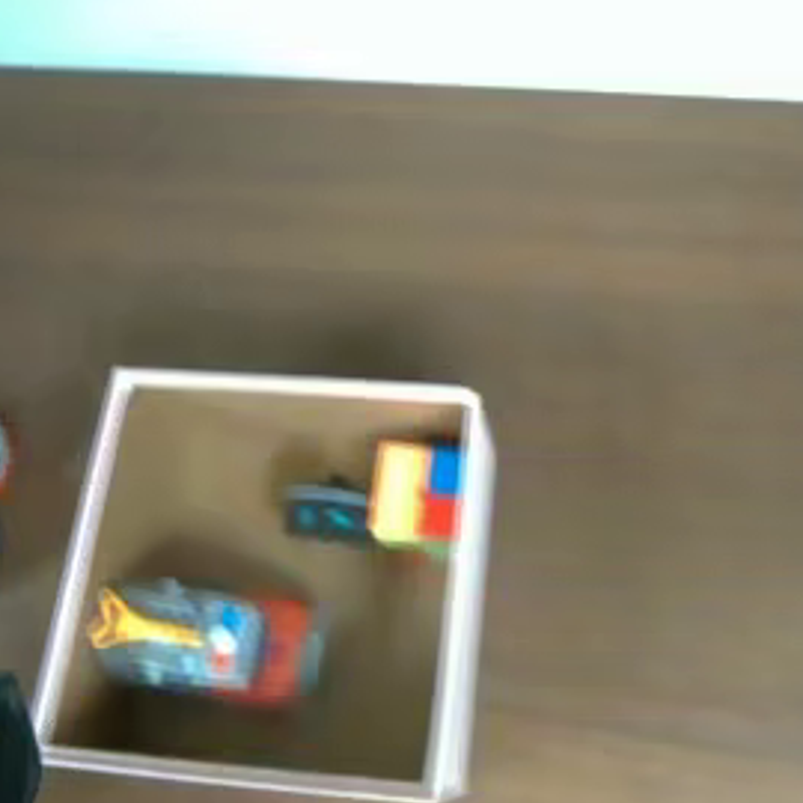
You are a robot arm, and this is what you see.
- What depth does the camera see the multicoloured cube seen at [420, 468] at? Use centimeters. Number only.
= 51.3
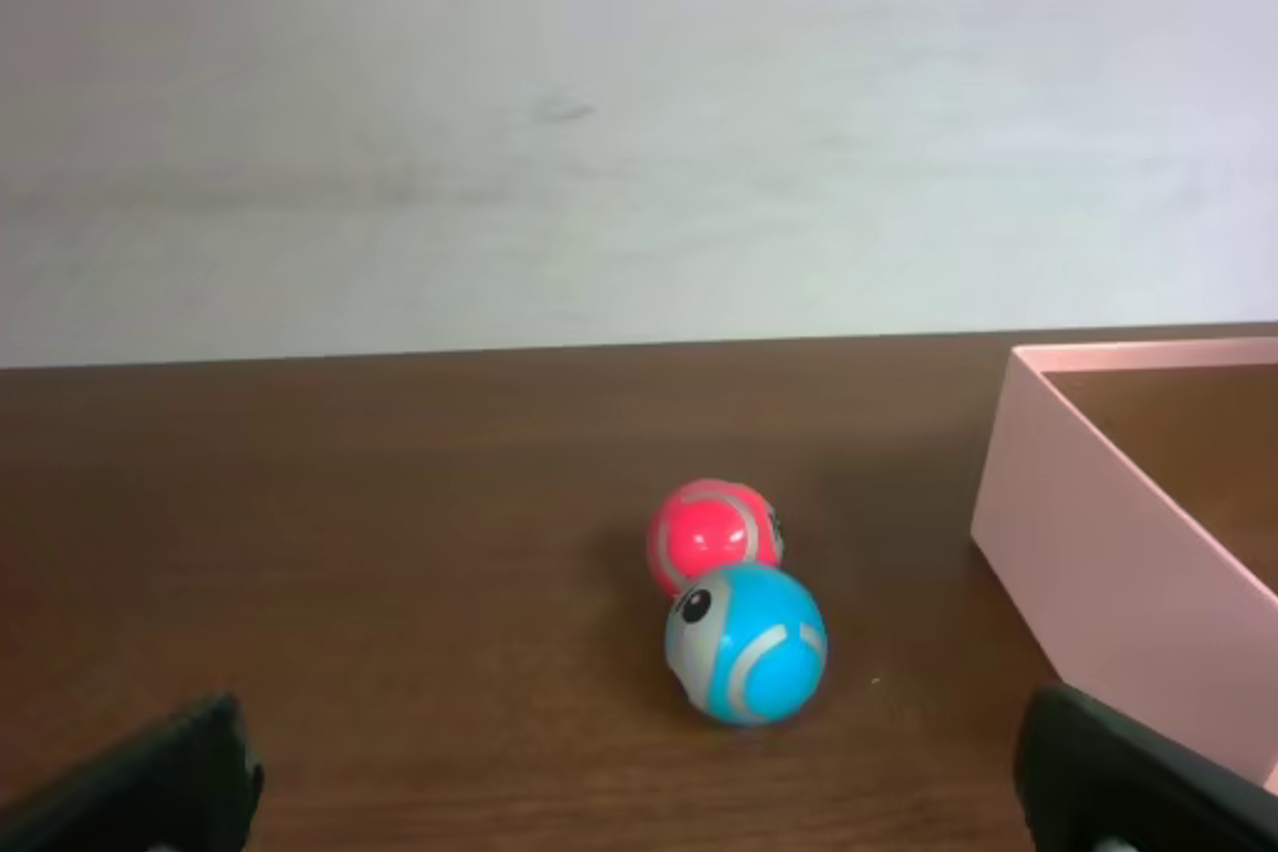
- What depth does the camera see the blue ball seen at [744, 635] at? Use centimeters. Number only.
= 27.5
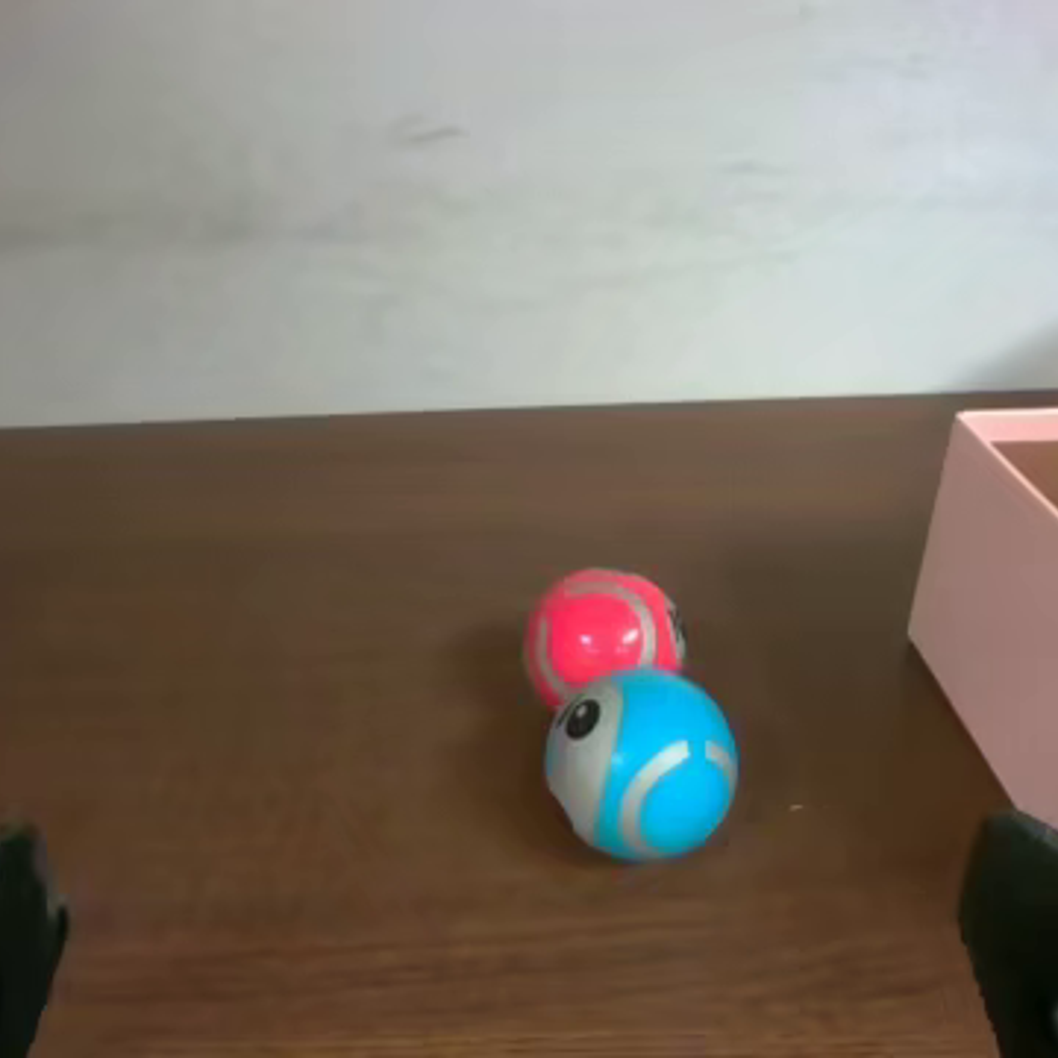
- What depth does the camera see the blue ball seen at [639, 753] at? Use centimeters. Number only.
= 27.5
